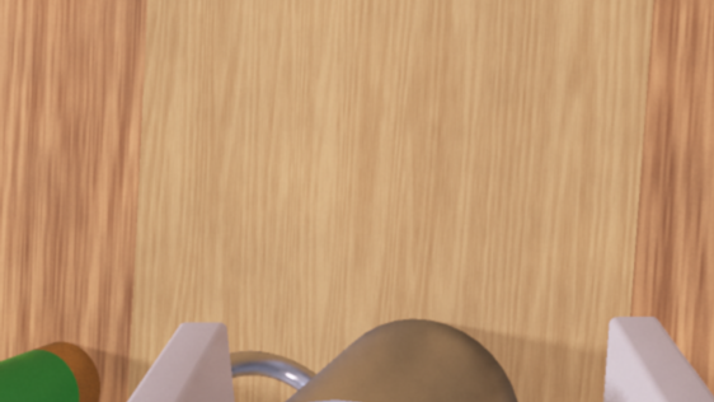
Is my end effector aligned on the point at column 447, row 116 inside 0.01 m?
no
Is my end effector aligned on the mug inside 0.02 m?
no
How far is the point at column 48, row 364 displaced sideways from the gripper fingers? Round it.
0.17 m to the left, roughly.
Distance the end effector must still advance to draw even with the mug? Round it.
Roughly 0.06 m ahead of the tips.
